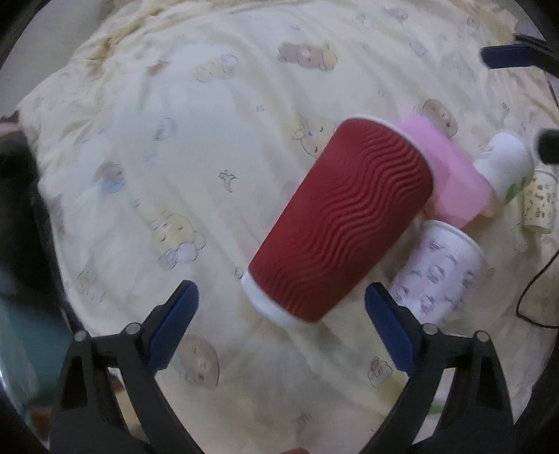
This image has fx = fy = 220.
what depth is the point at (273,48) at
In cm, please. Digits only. 20.3
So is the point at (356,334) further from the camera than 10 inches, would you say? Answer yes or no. No
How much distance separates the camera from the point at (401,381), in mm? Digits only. 129
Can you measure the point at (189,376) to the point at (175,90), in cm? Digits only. 31.2
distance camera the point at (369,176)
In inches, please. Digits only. 4.1
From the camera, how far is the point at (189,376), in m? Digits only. 0.130
